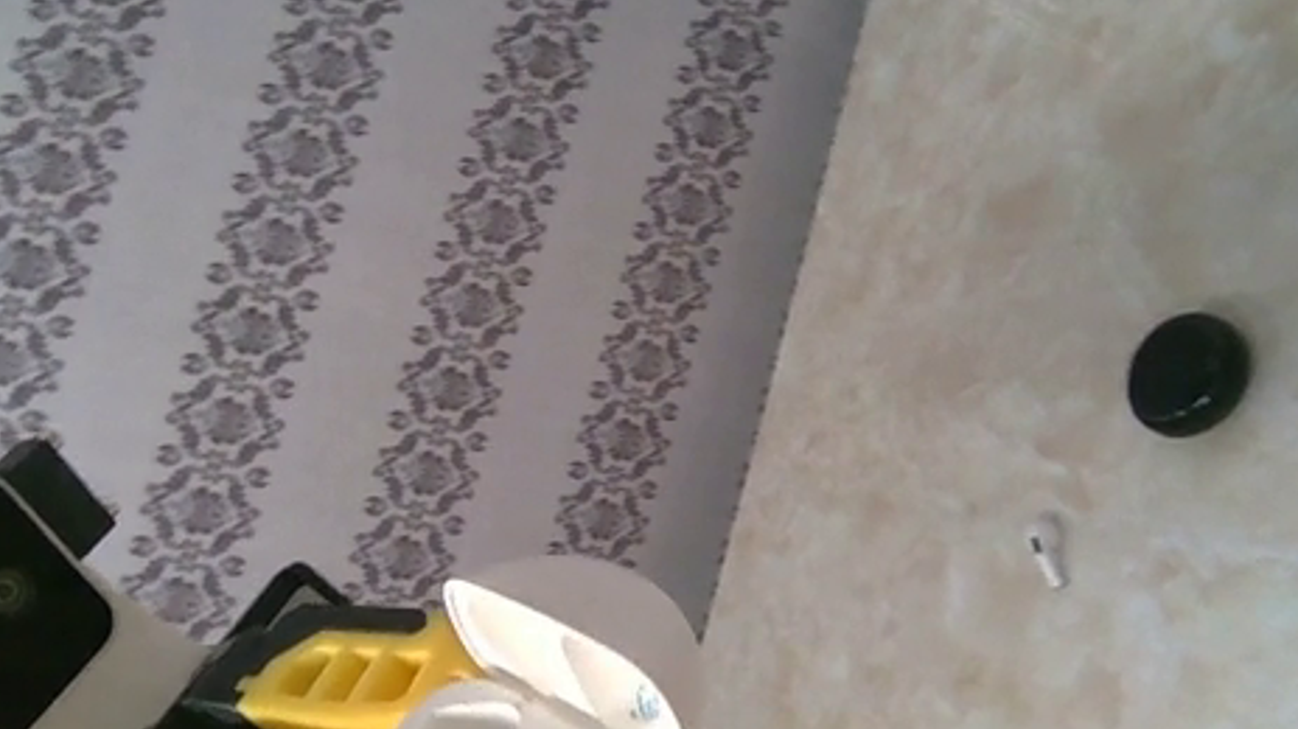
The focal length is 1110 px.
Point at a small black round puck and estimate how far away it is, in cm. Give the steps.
Location: (1190, 374)
Endpoints: (1128, 374), (1251, 374)
Size in the image = 1251 - 1128 = 123 px
Actual size ≈ 4.5 cm
Depth = focal length × actual size / size in the image = 1110 × 4.5 / 123 = 40.6 cm
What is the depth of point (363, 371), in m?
0.738
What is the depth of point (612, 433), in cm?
80.5
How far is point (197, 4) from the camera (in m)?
0.683
